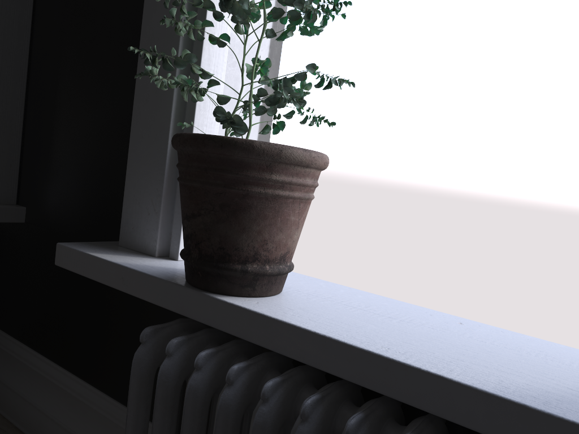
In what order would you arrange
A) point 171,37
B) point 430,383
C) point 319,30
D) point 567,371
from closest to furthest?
point 430,383 → point 567,371 → point 319,30 → point 171,37

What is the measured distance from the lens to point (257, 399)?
1002 millimetres

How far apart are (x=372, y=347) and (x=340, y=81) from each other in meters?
0.59

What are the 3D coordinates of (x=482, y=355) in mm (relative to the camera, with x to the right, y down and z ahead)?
(357, 239, 930)

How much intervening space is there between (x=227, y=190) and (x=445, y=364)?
1.77 ft

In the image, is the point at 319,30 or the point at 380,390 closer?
the point at 380,390

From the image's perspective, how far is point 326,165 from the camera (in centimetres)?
115

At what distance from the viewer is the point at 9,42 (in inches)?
81.1

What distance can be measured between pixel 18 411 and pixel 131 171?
1295 millimetres

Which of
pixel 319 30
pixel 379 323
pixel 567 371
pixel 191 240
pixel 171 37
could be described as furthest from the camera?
pixel 171 37

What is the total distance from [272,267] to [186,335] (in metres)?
0.24

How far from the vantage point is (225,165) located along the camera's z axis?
1.04 m

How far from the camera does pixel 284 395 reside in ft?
3.04

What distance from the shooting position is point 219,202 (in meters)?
1.06

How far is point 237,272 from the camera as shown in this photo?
42.9 inches

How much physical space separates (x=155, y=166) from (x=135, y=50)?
465 mm

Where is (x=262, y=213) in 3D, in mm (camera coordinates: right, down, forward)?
(-58, -29, 1069)

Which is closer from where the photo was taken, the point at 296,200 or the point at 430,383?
the point at 430,383

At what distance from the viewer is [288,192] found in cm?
108

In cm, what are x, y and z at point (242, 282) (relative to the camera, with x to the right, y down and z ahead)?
(-10, 12, 111)

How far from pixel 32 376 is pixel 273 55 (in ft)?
5.29

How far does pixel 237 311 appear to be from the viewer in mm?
1046

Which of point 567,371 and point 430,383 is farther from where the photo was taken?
point 567,371
